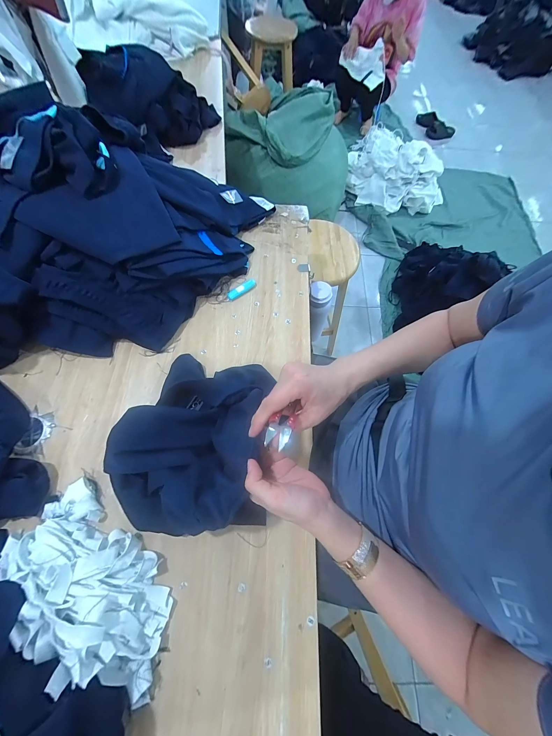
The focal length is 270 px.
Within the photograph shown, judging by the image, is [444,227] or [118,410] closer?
[118,410]

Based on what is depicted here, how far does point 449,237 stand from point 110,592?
2215 millimetres

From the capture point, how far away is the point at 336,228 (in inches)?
36.26

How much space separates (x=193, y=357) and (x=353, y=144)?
2.321 m

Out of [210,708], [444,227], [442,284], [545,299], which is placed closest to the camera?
[545,299]

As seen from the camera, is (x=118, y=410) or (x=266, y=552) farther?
(x=118, y=410)

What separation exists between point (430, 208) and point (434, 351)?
6.215ft

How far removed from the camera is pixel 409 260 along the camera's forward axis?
1495 mm

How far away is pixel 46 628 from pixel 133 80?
46.22 inches

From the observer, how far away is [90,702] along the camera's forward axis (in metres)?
0.302

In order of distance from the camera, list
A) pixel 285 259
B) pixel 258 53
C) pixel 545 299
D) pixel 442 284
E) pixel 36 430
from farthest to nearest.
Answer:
pixel 258 53, pixel 442 284, pixel 285 259, pixel 36 430, pixel 545 299

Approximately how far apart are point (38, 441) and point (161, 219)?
0.444 meters

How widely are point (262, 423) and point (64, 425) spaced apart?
0.406m

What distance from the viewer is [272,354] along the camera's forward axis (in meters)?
0.536

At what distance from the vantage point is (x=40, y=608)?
1.070 feet

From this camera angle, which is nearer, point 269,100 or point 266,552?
point 266,552

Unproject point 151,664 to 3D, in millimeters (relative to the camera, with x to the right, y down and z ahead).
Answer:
(-164, 391, 350)

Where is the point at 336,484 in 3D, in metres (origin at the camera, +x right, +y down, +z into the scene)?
(0.088, 0.168, 0.383)

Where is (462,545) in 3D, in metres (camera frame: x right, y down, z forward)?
(0.135, 0.129, 0.193)

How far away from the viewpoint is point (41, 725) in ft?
0.816

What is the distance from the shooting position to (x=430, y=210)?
5.689 ft

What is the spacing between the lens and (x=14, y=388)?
1.595 ft

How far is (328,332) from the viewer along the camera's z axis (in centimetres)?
122.0
